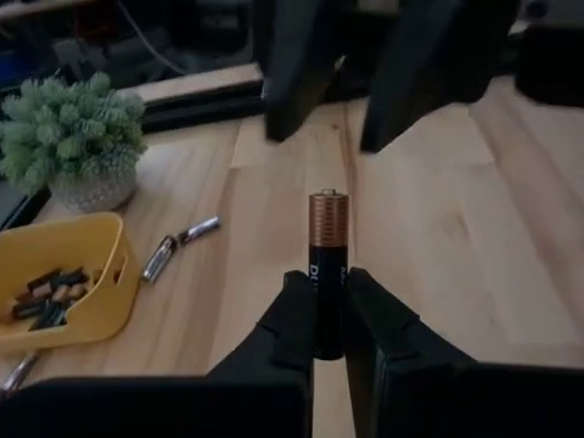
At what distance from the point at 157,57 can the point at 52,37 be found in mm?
1034

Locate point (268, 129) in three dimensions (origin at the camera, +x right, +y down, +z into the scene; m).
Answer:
(-0.006, -0.022, 0.095)

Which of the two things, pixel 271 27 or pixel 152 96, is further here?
pixel 152 96

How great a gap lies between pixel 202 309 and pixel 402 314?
0.878 feet

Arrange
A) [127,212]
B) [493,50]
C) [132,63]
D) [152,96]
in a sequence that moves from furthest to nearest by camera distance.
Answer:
[132,63] → [152,96] → [127,212] → [493,50]

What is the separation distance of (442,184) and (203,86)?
0.418m

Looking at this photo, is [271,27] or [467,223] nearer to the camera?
[271,27]

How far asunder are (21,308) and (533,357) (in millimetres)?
406

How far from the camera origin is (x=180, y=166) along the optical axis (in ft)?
1.601

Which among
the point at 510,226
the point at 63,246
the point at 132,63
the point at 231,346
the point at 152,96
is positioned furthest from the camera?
the point at 132,63

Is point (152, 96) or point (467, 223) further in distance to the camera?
point (152, 96)

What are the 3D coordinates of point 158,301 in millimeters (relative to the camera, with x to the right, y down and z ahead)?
(-116, 71, 337)

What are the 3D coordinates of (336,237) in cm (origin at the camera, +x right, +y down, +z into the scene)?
(1.1, 0.5, 9.6)

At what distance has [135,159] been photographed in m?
0.415

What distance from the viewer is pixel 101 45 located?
3224 millimetres

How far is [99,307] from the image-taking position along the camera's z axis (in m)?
0.292

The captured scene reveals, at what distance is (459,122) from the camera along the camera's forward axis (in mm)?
436

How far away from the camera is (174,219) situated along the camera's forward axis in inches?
16.25

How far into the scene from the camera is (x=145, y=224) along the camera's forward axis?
0.418 meters

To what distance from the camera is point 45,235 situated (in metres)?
0.354

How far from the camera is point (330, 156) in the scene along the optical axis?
17.25 inches

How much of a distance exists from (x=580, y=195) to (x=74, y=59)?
12.553 feet

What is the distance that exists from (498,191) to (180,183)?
331 millimetres
